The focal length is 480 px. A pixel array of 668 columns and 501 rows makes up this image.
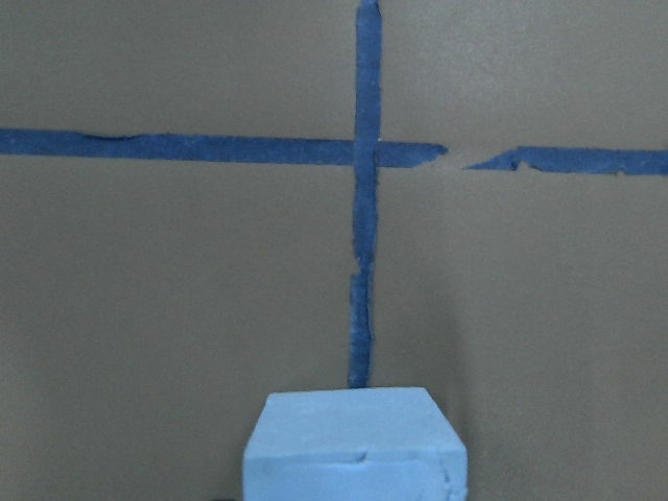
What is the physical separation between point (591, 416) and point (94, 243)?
0.203 meters

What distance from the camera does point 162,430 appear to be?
18.2cm

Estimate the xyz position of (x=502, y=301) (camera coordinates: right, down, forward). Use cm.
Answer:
(6.5, 2.0, 18.8)

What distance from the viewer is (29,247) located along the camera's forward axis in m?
0.181

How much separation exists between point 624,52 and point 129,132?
0.645ft

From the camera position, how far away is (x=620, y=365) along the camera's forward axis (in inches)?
7.44

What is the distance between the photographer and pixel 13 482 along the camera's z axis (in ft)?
0.588

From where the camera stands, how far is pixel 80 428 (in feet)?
0.593

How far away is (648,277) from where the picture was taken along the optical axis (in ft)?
0.624

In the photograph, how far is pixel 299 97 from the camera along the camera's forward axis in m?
0.186

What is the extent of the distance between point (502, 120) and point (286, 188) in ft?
0.291

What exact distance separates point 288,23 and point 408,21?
0.047 metres

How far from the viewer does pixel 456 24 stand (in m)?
0.189

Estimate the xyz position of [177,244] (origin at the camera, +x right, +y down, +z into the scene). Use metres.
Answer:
(-0.060, -0.002, 0.184)

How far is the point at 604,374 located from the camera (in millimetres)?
189

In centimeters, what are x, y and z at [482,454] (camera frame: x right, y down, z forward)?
(5.7, 7.9, 18.6)

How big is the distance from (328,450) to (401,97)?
0.130 meters

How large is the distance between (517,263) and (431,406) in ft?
0.223
